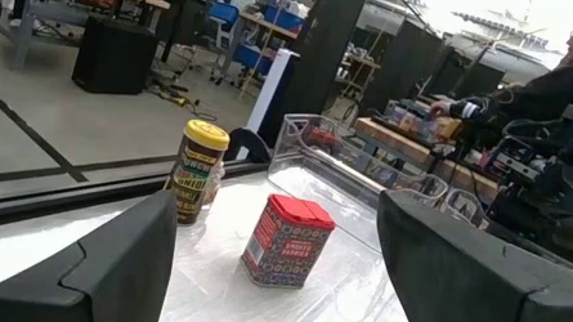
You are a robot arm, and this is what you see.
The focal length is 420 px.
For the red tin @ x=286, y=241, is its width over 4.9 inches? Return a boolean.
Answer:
False
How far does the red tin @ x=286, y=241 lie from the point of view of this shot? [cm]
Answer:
The camera is 40.1 centimeters from the red tin @ x=286, y=241.
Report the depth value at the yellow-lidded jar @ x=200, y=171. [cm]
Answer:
It's about 43.8 centimeters away.
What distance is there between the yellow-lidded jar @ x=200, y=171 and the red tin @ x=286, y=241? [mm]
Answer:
~114 millimeters
